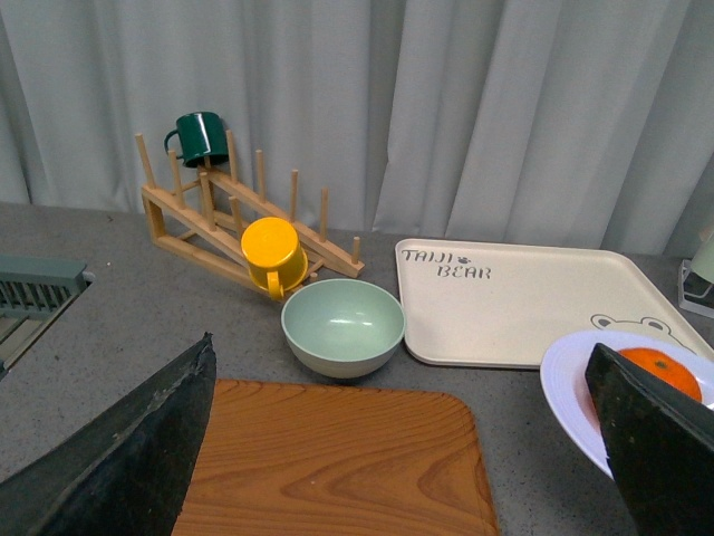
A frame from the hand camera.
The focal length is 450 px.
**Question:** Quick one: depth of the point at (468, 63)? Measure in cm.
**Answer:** 62.6 cm

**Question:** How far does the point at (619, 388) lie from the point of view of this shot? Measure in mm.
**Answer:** 88 mm

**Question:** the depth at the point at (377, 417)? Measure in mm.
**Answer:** 437 mm

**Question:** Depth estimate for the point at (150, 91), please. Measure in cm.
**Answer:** 67.4 cm

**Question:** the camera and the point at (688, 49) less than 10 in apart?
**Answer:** no

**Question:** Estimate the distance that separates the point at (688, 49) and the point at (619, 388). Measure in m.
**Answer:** 0.745 m

